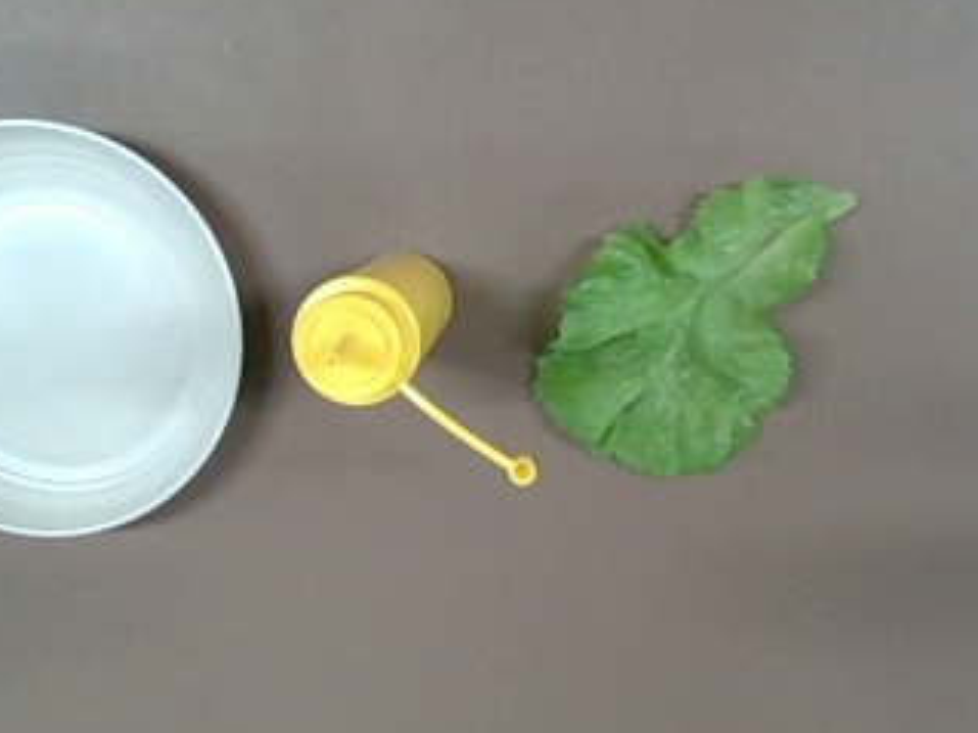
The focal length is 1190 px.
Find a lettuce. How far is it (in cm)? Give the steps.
Pixel: (688, 332)
Endpoints: (628, 466), (730, 184)
Apparent span = √((730 - 628)² + (466 - 184)²) = 300 px
Physical span ≈ 14.4 cm
Distance from the camera = focal length × physical span / apparent span = 1190 × 14.4 / 300 = 57.1 cm
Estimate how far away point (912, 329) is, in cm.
56.9
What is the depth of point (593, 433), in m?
0.58
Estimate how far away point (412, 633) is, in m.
0.61
